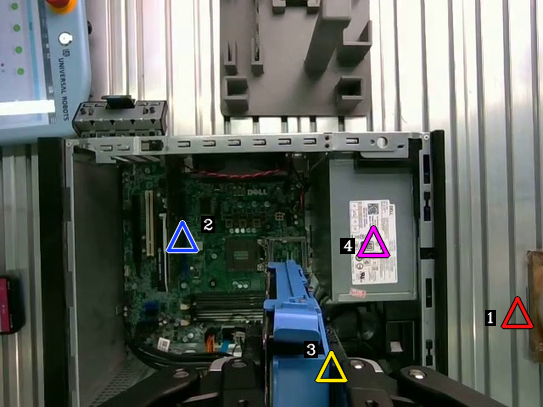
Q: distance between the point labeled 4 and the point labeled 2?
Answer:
9.5 inches.
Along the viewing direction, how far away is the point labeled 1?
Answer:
18.5 inches.
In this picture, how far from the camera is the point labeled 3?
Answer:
4.9 inches.
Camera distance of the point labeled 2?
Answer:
17.0 inches.
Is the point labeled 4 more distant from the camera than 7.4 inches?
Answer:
Yes.
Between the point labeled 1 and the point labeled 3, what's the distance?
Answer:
19.0 inches.
